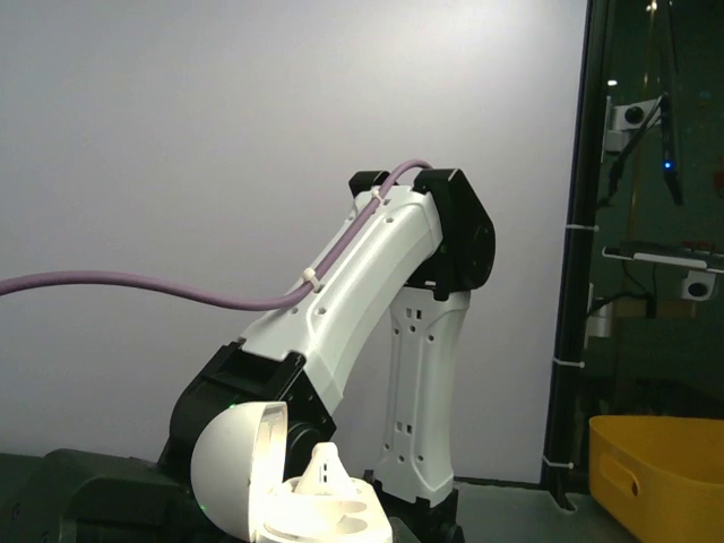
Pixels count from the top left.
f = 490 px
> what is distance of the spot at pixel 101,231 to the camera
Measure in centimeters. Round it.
~76 centimetres
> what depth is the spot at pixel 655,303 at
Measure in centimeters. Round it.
~80 centimetres
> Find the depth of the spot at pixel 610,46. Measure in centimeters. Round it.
~73 centimetres
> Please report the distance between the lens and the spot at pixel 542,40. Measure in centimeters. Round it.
~75 centimetres
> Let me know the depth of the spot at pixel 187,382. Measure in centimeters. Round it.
~78 centimetres
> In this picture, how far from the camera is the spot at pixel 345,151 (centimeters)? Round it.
~76 centimetres
